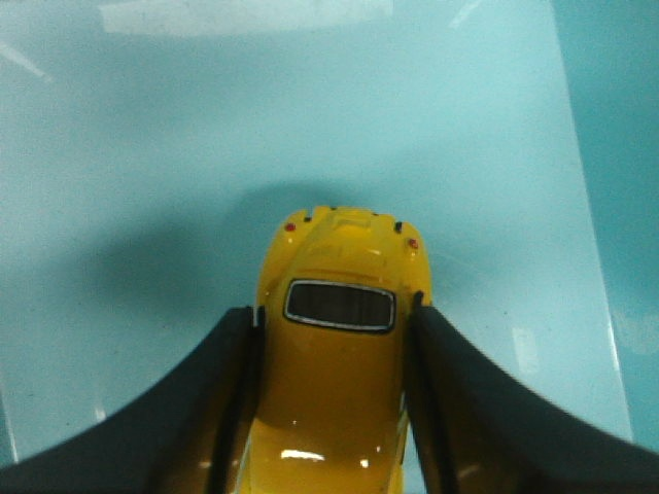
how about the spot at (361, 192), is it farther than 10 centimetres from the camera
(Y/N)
Y.
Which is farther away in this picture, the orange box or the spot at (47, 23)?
Not in view.
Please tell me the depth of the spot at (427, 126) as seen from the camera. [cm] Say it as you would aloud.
Twenty centimetres.
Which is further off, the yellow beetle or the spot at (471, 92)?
The spot at (471, 92).
